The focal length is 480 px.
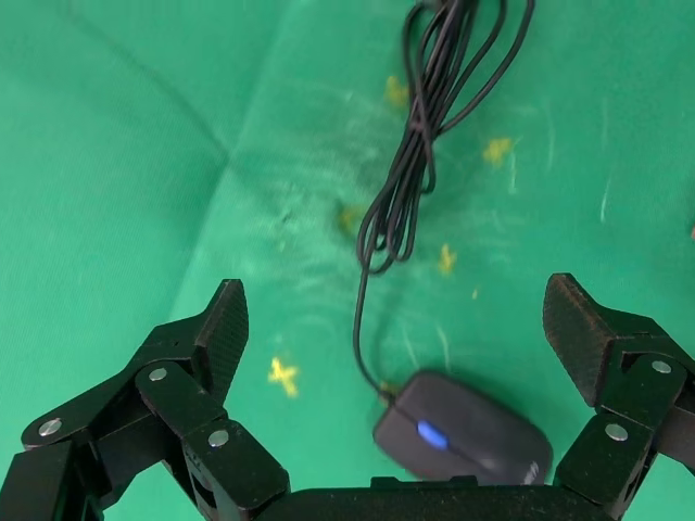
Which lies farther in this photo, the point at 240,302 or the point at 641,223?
the point at 641,223

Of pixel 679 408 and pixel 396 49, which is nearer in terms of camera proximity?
pixel 679 408

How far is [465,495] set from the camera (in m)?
0.067

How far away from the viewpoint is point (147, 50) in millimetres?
182

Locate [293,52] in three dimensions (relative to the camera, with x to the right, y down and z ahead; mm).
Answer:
(-21, -83, 191)

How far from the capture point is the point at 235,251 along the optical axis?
0.211 m

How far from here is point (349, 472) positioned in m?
0.257

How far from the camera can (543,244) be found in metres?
0.237

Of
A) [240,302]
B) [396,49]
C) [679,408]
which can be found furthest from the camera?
[396,49]

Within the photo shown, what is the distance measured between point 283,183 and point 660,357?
15.3cm

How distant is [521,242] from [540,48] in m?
0.090

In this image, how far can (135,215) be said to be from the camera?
199 mm

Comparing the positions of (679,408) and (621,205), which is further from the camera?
(621,205)

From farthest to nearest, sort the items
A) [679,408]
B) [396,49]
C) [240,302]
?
1. [396,49]
2. [240,302]
3. [679,408]

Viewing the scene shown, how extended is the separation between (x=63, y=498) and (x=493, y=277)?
203 millimetres

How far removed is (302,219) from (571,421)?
0.656 feet

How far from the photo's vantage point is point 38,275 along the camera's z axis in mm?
200

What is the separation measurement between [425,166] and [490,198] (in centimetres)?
3.8

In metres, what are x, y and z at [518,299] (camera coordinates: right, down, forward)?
(0.089, 0.020, 0.244)

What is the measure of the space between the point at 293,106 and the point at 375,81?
0.118 ft

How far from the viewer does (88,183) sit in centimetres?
19.3

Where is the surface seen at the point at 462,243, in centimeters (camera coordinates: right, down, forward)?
(5.6, -0.8, 22.9)

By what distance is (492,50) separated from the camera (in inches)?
8.03
